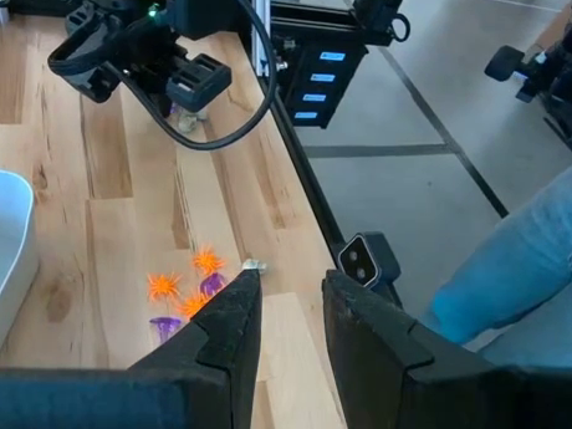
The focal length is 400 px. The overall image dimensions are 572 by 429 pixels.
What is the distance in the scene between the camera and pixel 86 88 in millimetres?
326

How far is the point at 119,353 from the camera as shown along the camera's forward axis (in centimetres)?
29.4

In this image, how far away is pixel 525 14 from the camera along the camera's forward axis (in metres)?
3.701

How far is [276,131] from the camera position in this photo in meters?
0.503

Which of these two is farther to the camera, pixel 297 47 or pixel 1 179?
pixel 297 47

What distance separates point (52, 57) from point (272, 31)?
37.7 centimetres

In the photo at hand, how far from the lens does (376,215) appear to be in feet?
5.308

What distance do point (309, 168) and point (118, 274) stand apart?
0.250 metres

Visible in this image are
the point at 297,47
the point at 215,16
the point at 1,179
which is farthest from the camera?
the point at 297,47

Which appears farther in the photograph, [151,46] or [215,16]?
[151,46]

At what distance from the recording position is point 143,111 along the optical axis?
45.4 cm

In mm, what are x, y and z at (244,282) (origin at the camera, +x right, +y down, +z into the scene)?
(-10, 16, 94)

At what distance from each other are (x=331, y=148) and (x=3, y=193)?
5.195 feet

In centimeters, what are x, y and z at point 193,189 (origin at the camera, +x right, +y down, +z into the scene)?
(-9.5, -2.5, 40.9)

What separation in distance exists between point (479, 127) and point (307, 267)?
87.26 inches

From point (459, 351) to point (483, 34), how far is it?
367.3cm

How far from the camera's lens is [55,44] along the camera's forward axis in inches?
18.80

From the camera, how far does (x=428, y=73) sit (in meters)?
2.495

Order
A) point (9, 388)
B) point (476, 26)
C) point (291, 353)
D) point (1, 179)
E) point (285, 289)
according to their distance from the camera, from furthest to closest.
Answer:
point (476, 26) → point (285, 289) → point (291, 353) → point (1, 179) → point (9, 388)

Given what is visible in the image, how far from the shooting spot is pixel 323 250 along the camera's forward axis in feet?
1.360

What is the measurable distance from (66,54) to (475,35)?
11.182 ft

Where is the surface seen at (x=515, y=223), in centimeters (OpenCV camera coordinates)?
(41.0, 1.6, 74.8)

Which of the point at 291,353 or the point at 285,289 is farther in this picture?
the point at 285,289
